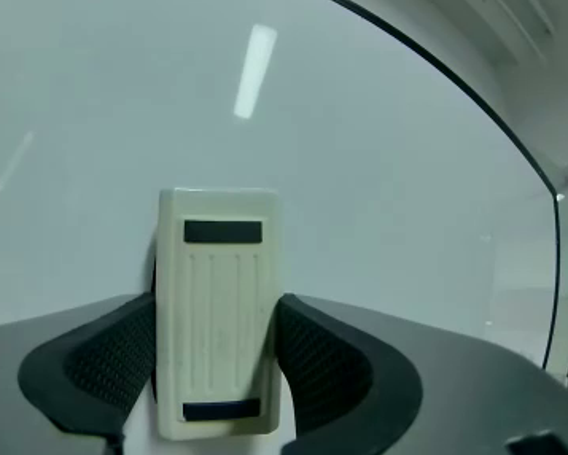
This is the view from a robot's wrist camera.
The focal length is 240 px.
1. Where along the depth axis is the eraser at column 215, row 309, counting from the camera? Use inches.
The camera is 2.9 in from the eraser at column 215, row 309.
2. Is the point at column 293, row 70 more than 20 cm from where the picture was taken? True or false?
false
